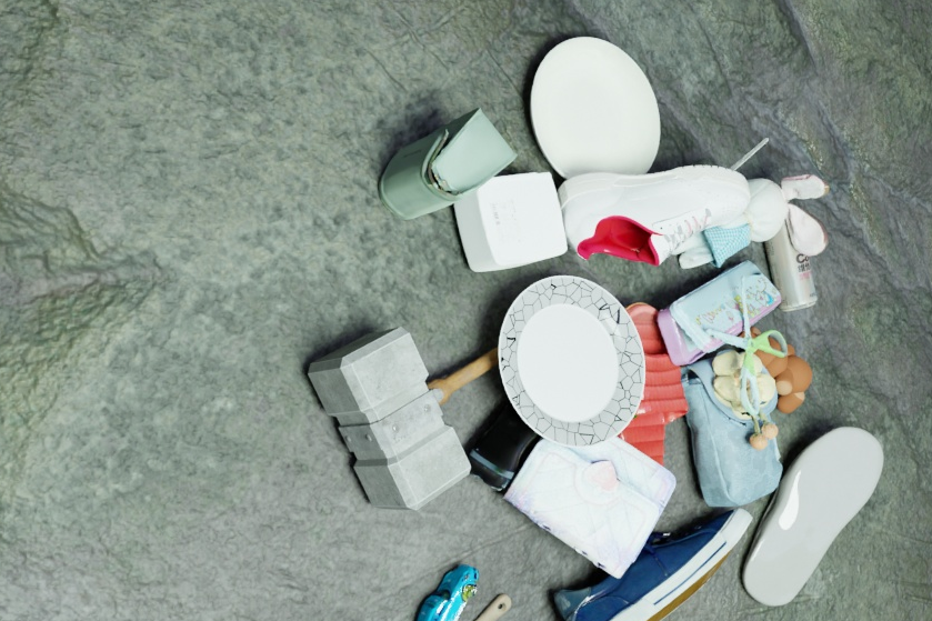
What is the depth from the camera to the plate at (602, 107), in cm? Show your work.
Edge pixels: (589, 36), (589, 173)
True span across the line of sight ≈ 16.1 cm
Span in the image = 173 - 36 = 137 px
Focal length ≈ 1020 px
Depth = focal length · true span / span in the image = 1020 · 16.1 / 137 = 119.9 cm
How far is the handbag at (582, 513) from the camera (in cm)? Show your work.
Edge pixels: (531, 450), (653, 530)
True span across the line of sight ≈ 16.0 cm
Span in the image = √((653 - 531)² + (530 - 450)²) = 146 px
Depth = focal length · true span / span in the image = 1020 · 16.0 / 146 = 111.8 cm
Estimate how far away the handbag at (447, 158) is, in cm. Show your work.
Edge pixels: (383, 203), (498, 130)
True span across the line of sight ≈ 13.7 cm
Span in the image = √((498 - 383)² + (203 - 130)²) = 136 px
Depth = focal length · true span / span in the image = 1020 · 13.7 / 136 = 102.8 cm
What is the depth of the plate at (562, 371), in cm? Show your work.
Edge pixels: (571, 275), (571, 446)
True span across the line of sight ≈ 18.7 cm
Span in the image = 446 - 275 = 171 px
Depth = focal length · true span / span in the image = 1020 · 18.7 / 171 = 111.5 cm
